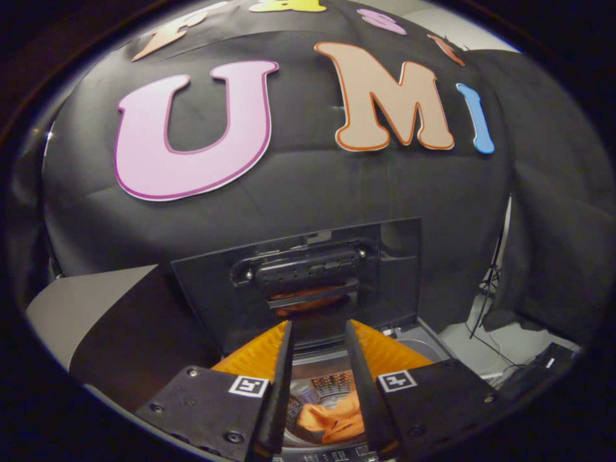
Q1. Pick the nearer of the spot at (219, 369) and the pale floor at (468, 344). Format: JSON
A1. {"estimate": "spot at (219, 369)"}

Q2. Need the farther of the spot at (471, 205) and the spot at (174, 255) from the camera. Format: JSON
A2. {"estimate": "spot at (471, 205)"}

Q3. Compute the depth of the spot at (462, 240) in camera coordinates. Use centimeters. Format: JSON
A3. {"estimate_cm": 44.4}

Q4. Measure the spot at (314, 293) to the pale floor at (468, 344), straight line. Use centimeters. Format: JSON
A4. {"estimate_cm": 116.8}

Q5. How much distance lies between the spot at (171, 142) and the spot at (219, 369), point to point? Use centimeters. Format: JSON
A5. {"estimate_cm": 32.9}

Q6. Estimate the camera's range to the spot at (342, 126). Use centimeters. Format: JSON
A6. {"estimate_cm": 31.0}

